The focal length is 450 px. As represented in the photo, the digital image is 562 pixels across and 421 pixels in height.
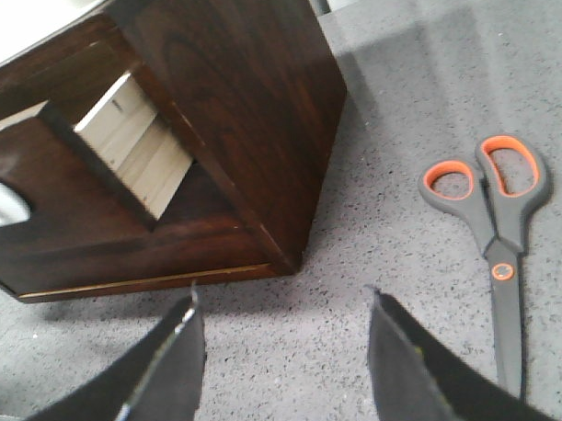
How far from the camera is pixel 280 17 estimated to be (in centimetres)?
33.5

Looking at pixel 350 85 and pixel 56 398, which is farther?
pixel 350 85

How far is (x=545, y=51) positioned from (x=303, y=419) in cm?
32.5

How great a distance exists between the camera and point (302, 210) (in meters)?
0.329

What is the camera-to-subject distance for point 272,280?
0.326m

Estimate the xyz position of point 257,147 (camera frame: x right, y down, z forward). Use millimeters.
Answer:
(-15, -39, 281)

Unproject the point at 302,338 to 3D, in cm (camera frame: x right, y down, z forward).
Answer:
(1.3, 7.9, 28.1)

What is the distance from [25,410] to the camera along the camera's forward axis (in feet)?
1.198

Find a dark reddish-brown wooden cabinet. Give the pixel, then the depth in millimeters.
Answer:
[255, 94], 287 millimeters

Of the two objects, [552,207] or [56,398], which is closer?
[552,207]

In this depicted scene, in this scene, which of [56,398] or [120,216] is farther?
[56,398]

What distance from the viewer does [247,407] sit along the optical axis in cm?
27.0

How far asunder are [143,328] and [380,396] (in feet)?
0.973

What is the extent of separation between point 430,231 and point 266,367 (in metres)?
0.133

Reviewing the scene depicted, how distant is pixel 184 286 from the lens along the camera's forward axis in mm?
372

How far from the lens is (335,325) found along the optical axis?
0.897 ft

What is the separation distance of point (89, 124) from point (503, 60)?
1.080ft

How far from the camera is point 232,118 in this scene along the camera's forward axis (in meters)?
0.260
